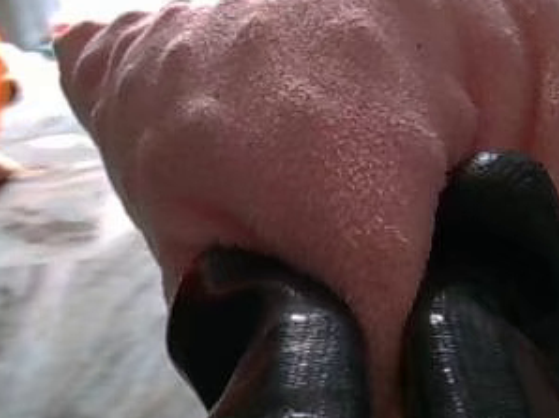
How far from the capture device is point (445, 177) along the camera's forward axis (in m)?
0.092

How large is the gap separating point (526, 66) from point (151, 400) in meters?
0.966

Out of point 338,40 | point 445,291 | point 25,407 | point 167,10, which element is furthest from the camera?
point 25,407

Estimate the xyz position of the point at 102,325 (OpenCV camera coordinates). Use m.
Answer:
(-0.261, 0.173, 1.139)

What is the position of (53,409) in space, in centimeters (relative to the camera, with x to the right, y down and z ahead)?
(-30.0, 26.8, 101.9)

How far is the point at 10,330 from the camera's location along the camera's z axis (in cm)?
115.3

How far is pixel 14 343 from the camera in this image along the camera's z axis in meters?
1.130

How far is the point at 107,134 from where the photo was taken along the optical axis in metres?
0.131

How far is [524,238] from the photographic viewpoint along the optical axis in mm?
85

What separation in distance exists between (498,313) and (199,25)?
0.067 m

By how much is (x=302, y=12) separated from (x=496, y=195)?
40 mm

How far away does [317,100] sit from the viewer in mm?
92

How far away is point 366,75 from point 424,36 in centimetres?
1.6

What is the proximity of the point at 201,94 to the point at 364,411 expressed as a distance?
5.4cm

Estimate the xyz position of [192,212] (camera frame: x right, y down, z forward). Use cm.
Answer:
(-1.1, 0.1, 9.7)

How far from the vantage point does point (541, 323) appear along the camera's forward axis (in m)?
0.082

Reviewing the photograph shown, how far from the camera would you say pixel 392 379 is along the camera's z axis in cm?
7.2

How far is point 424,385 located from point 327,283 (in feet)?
0.054

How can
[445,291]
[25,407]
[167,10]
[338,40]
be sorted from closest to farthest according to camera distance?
[445,291], [338,40], [167,10], [25,407]

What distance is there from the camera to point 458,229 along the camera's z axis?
88 millimetres

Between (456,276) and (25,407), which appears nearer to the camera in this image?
(456,276)

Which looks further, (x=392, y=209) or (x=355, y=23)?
(x=355, y=23)

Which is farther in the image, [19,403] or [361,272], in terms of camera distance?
[19,403]
